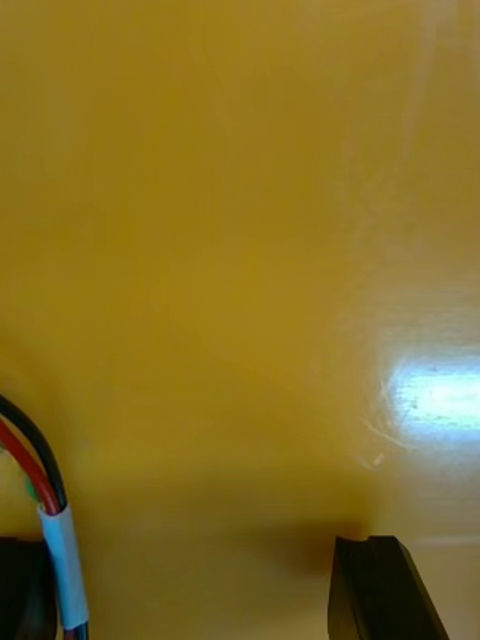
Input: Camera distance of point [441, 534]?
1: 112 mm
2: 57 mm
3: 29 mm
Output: 1
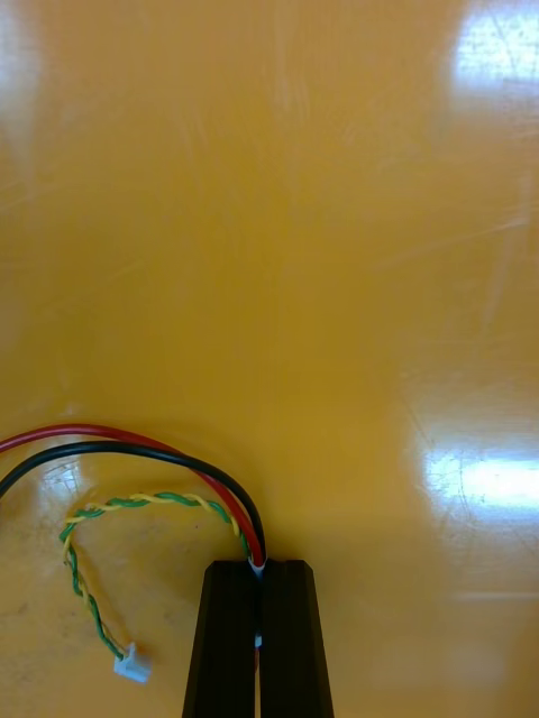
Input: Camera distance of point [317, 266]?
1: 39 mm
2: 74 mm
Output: 2
